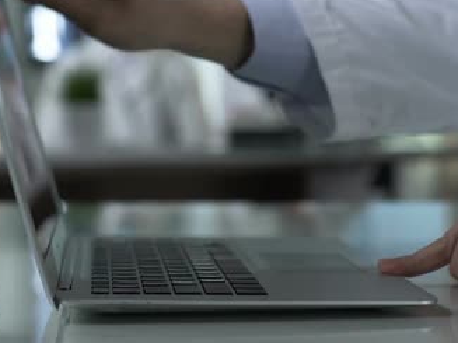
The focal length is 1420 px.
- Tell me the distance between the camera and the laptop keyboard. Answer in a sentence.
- The image puts the laptop keyboard at a depth of 89.1 cm.
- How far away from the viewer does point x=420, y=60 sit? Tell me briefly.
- Point x=420, y=60 has a depth from the camera of 113.0 cm.
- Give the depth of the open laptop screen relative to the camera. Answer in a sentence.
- Looking through the camera, the open laptop screen is about 100.2 cm away.
